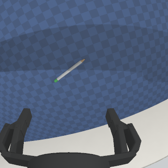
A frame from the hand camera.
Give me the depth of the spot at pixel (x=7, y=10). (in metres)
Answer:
It's 0.200 metres away.
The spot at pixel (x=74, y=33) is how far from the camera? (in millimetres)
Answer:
That's 256 millimetres.
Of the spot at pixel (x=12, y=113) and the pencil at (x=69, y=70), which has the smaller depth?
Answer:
Going with the pencil at (x=69, y=70).
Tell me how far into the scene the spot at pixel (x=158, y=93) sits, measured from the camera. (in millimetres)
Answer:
Somewhere near 374 millimetres.
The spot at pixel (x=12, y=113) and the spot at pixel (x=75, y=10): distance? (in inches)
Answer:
Around 15.5 inches.
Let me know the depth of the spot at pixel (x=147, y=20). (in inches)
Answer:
About 9.8 inches from the camera.
